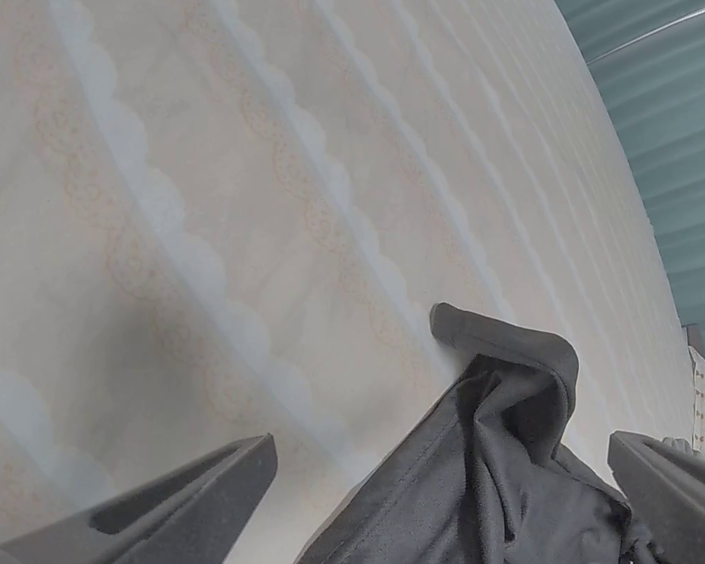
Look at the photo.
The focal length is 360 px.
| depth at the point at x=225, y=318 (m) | 0.14 |
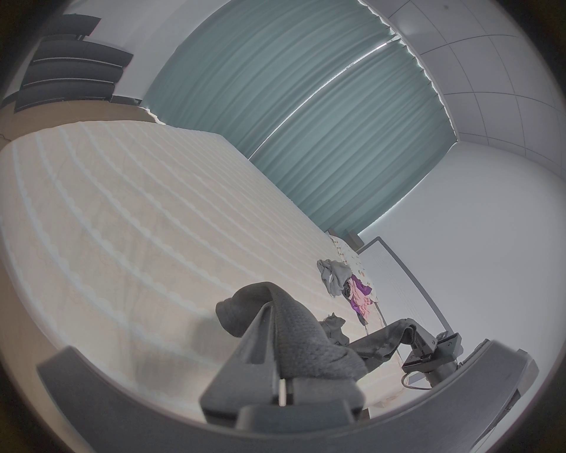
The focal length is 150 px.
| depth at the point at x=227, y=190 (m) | 0.59 |
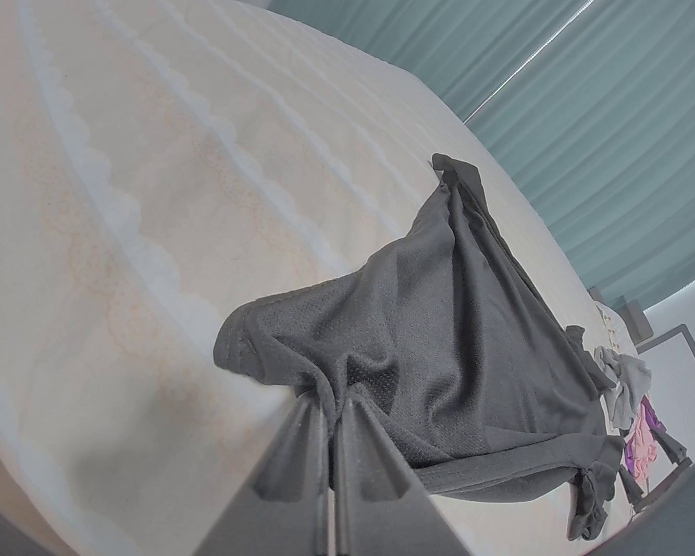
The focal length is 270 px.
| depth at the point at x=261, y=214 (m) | 0.13 |
